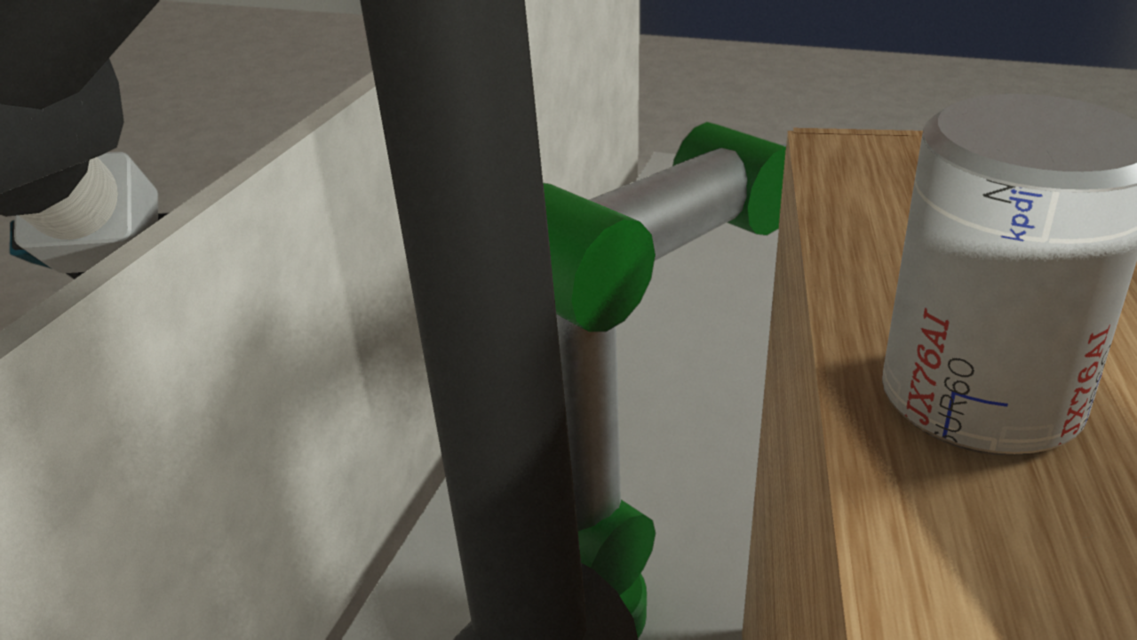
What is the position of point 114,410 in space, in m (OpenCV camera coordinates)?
(-0.269, 0.053, 0.609)

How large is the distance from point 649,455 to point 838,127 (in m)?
3.156

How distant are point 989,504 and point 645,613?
55.2 centimetres

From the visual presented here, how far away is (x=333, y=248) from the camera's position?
824mm

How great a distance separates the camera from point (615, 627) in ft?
2.300

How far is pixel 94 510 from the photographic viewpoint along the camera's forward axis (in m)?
0.606

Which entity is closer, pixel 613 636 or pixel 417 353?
pixel 613 636

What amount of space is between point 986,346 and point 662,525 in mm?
660

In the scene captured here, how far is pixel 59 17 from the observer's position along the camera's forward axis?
1.471ft

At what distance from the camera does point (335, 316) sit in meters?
0.843

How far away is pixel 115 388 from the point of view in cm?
60.8

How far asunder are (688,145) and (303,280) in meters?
0.343

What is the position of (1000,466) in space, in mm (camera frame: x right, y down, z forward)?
(152, 52, 363)

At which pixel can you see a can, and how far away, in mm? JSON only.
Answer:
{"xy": [1013, 270], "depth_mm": 326}

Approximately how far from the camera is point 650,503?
1000 millimetres

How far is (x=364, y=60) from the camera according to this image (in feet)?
15.662

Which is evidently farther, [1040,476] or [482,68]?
[482,68]

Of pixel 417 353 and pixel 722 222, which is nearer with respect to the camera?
pixel 722 222
